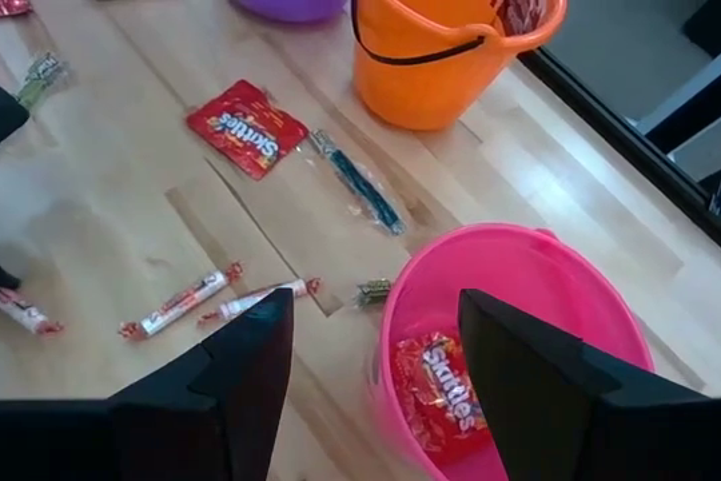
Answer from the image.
Tell me the gap between the fingertips and the red packet seen at (249, 128). In metres, please.
0.305

Please say whether the pink bucket seen at (506, 259) lies to the right of the robot's hand.
Yes.

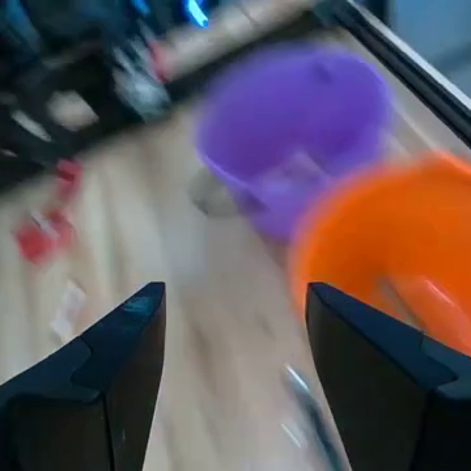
Tell me the gap between the fingertips and the orange bucket seen at (415, 237). In metres, please.
0.291

Please say whether the purple bucket seen at (296, 102) lies to the right of the robot's hand.
Yes.

